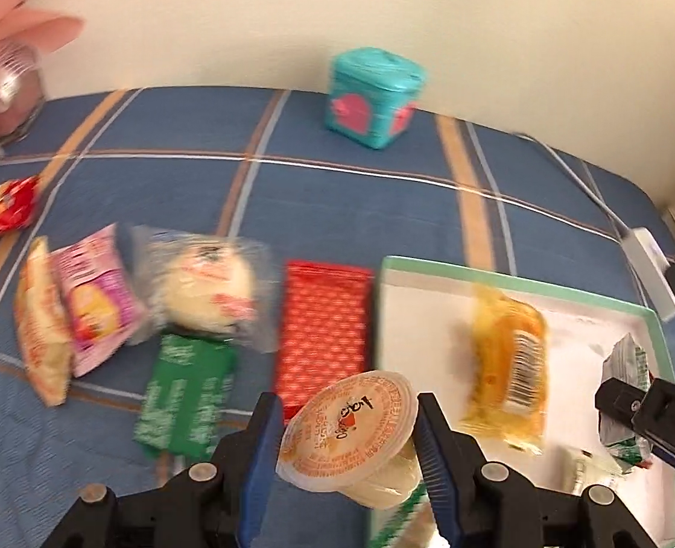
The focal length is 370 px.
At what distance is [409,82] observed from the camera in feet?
1.032

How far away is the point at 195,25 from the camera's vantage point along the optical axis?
1.145 ft

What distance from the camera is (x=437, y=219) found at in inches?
12.42

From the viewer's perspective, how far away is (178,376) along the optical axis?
7.35 inches

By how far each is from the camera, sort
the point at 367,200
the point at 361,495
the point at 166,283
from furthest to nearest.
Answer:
the point at 367,200 > the point at 166,283 > the point at 361,495

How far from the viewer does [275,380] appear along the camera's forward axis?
0.701 ft

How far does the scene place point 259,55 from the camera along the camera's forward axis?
15.29 inches

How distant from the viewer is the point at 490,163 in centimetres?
38.7

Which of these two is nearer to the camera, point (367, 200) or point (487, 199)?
point (367, 200)

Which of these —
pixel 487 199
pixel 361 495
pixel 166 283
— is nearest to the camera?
pixel 361 495

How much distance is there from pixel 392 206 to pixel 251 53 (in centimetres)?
27.0

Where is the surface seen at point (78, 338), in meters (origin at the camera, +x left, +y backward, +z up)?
(0.159, -0.184, -0.035)

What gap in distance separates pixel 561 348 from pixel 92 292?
1.141 feet

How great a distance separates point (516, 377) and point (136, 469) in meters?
0.228

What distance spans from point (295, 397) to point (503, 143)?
0.405 meters

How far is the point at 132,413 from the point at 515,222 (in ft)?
1.177

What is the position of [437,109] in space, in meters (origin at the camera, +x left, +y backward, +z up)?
(-0.128, -0.439, 0.218)

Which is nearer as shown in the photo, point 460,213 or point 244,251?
point 244,251

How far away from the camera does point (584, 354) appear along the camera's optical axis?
0.261 meters

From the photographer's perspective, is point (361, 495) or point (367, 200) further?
point (367, 200)

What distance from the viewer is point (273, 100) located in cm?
40.1

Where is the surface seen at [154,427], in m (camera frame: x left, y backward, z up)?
(0.097, -0.166, -0.079)

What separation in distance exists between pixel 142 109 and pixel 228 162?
0.565 feet
